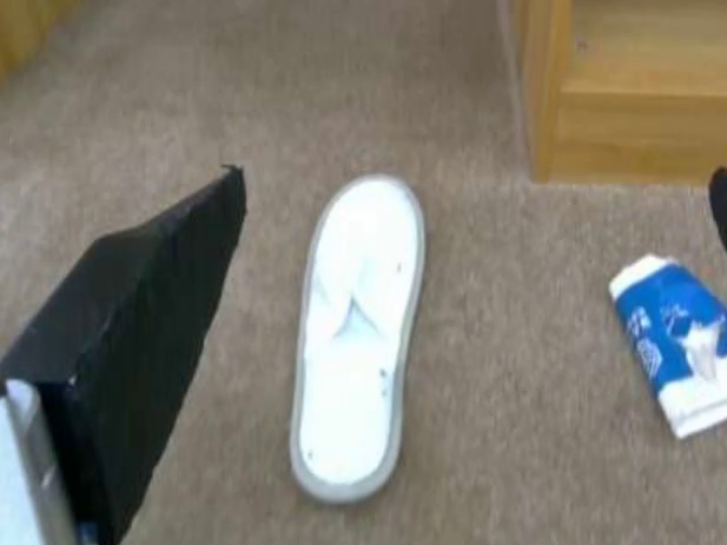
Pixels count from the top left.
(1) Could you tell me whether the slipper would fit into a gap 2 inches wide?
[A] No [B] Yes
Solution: [A] No
